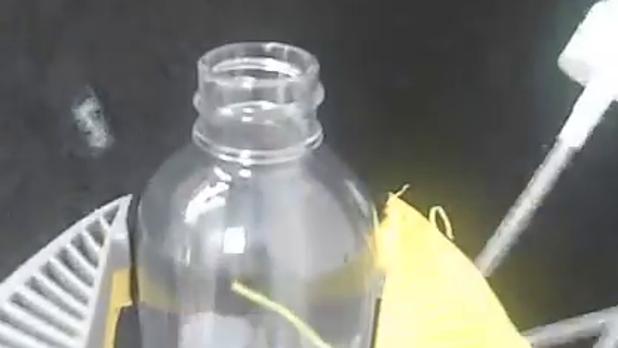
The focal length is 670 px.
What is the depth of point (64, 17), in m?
0.173
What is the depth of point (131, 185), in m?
0.178
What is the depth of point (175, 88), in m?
0.176
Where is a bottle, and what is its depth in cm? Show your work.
Position in the image: (254, 205)
Edges: (135, 266), (374, 266)
Size in pixels = 374 - 135 = 239 px
Real size ≈ 4.2 cm
Distance from the camera = focal length · real size / size in pixels = 670 · 4.2 / 239 = 11.8 cm
